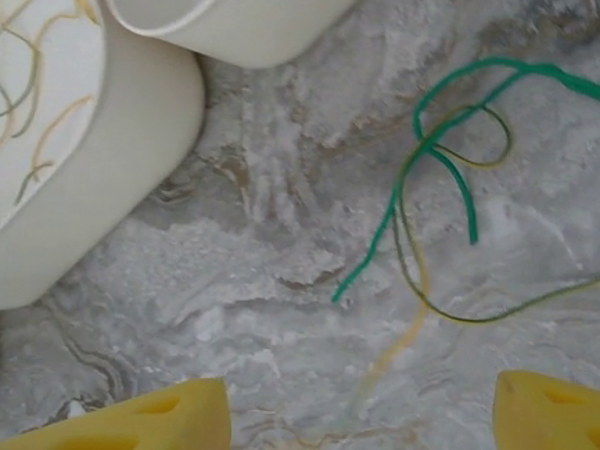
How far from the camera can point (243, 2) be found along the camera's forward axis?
22.4cm

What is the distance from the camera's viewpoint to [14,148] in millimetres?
449

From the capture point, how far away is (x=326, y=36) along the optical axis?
0.275 metres

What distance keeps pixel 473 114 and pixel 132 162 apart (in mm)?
179

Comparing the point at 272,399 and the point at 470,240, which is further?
the point at 272,399

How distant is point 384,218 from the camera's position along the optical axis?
0.245 meters

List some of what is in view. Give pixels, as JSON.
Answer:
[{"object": "thin yellow-green cable", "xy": [520, 303]}, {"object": "green cable", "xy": [426, 147]}]

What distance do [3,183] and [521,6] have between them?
1.338 feet

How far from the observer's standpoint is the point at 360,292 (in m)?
0.249

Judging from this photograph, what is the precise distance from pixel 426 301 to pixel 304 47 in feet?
0.457

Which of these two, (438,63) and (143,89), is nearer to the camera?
(438,63)

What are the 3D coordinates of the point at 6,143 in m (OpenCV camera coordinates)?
(-0.236, -0.067, 0.457)

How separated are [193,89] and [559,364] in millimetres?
229

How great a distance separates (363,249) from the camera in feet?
0.821

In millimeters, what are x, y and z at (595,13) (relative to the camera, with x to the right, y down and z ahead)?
(115, -83, 196)

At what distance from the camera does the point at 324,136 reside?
27.0 centimetres

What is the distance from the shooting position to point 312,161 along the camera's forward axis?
273 mm

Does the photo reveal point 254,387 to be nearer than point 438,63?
No
